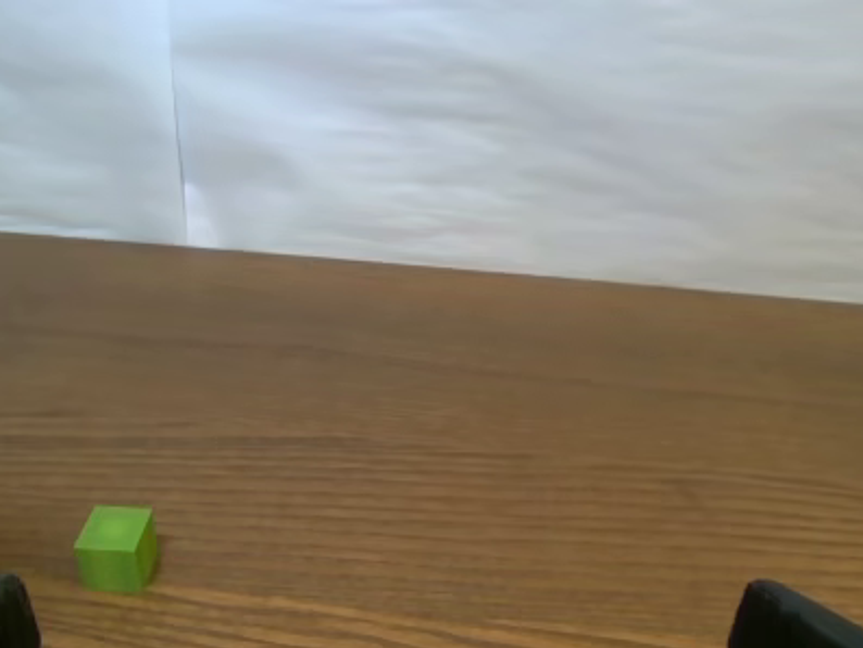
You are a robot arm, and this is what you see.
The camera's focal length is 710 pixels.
How wide do my fingers need to spread to hold the green cube?
34 millimeters
